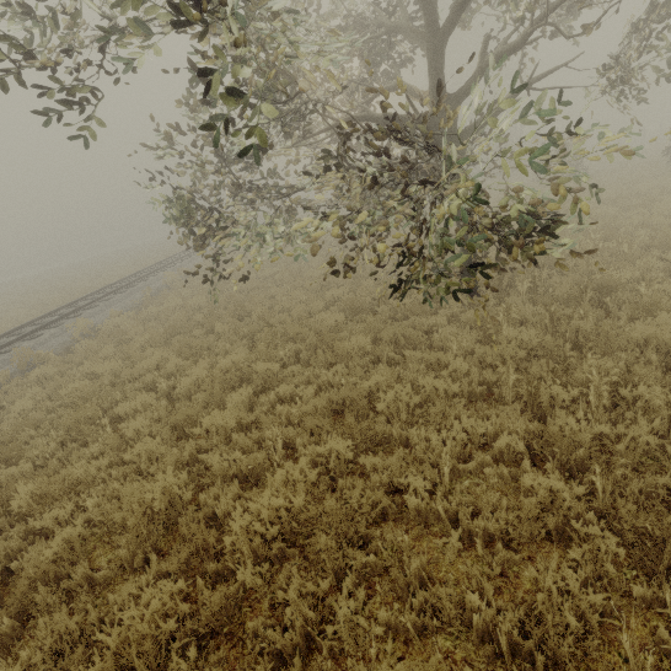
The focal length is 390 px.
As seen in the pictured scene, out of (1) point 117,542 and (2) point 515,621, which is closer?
(2) point 515,621

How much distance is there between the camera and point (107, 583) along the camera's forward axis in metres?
4.55

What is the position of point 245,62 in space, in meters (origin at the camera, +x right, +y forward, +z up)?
(-0.92, 4.02, 2.81)

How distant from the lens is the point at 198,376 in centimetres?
832

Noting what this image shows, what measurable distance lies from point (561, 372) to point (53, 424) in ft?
30.8

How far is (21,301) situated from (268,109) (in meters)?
27.2

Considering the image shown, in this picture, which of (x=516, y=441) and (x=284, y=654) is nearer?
(x=284, y=654)

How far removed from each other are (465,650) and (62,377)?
1096cm

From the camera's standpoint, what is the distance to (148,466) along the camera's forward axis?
6066 mm

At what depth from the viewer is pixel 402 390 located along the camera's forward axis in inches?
249

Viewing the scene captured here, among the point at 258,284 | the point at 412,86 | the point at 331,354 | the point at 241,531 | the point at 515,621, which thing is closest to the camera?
the point at 515,621

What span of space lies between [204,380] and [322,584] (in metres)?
5.60

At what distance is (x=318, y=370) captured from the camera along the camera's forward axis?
785cm

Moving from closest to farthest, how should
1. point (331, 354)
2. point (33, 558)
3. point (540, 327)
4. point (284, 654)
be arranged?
point (284, 654)
point (33, 558)
point (540, 327)
point (331, 354)

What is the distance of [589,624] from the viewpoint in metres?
3.02

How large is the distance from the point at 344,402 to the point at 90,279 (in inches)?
1129

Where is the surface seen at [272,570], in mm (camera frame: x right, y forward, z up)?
(-673, 4248, -2523)

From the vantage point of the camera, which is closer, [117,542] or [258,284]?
[117,542]

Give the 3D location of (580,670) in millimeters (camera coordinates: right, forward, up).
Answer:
(1821, 2914, -2484)

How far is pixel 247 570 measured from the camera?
3915mm

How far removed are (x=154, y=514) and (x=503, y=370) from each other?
489 cm

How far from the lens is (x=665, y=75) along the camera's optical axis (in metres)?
8.91

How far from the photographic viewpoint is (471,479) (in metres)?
4.78
